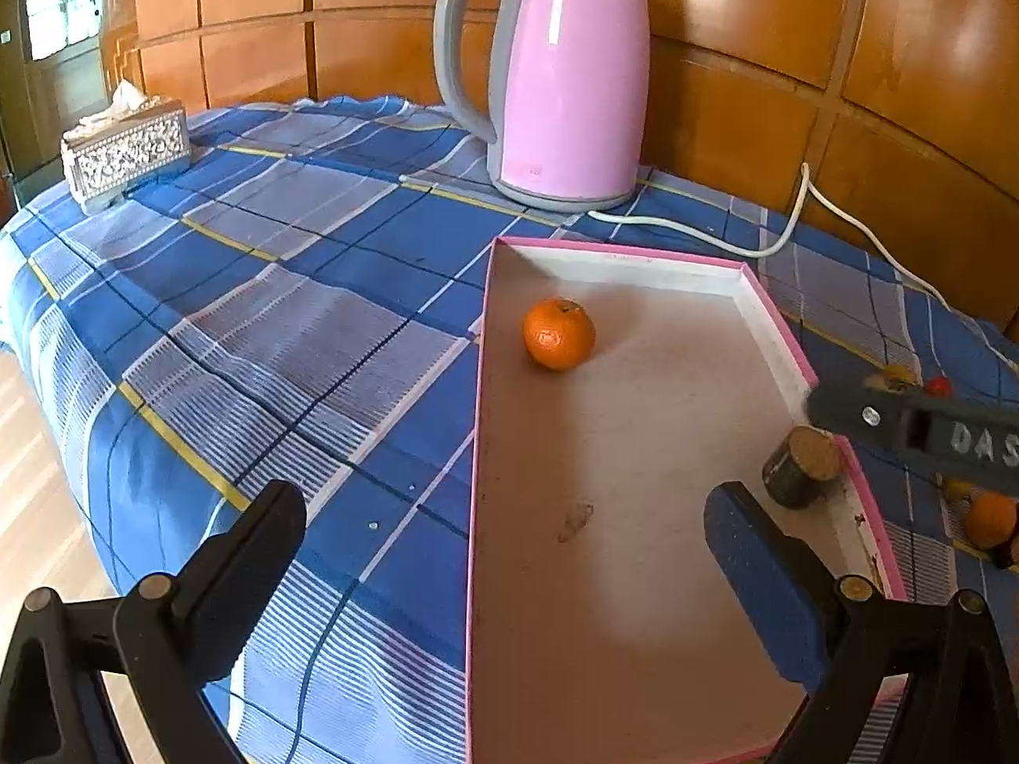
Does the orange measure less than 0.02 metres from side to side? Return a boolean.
False
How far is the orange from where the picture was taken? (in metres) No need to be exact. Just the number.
0.25
